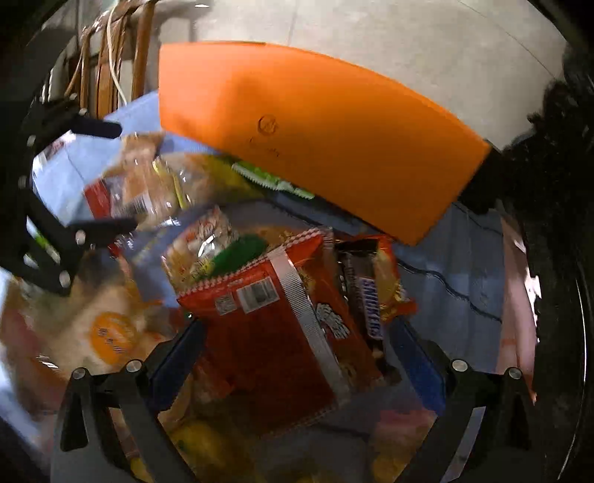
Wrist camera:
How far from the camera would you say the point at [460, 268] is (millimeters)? 267 mm.
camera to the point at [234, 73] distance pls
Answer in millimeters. 169 mm.
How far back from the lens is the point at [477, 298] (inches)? 9.7 in.
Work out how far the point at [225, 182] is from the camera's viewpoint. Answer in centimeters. 24.1 cm.
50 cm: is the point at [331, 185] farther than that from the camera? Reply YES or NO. NO.
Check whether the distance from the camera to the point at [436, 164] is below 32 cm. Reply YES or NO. YES.
